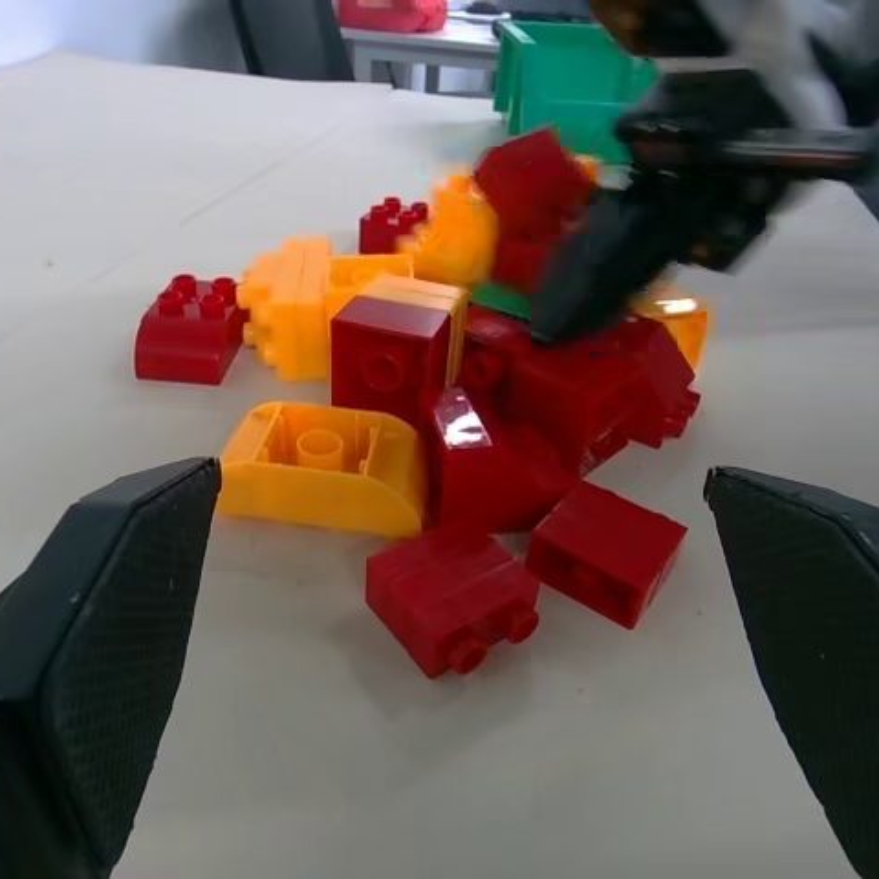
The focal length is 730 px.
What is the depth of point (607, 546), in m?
0.181
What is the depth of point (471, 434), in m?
0.195
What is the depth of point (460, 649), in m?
0.161
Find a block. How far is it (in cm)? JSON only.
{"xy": [603, 550], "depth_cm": 18.0}
